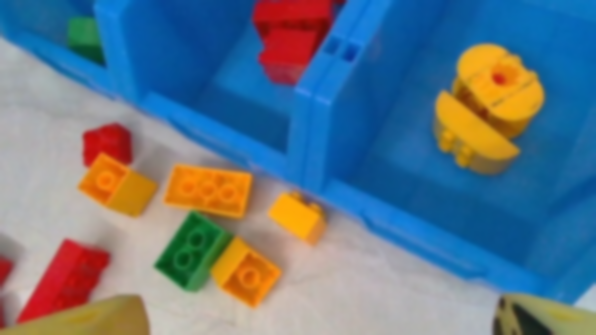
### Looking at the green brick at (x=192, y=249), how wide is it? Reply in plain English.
I'd put it at 1.4 inches.

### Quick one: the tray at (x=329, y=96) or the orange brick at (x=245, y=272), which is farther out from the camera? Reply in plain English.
My answer is the orange brick.

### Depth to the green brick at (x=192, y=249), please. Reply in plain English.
11.7 inches.

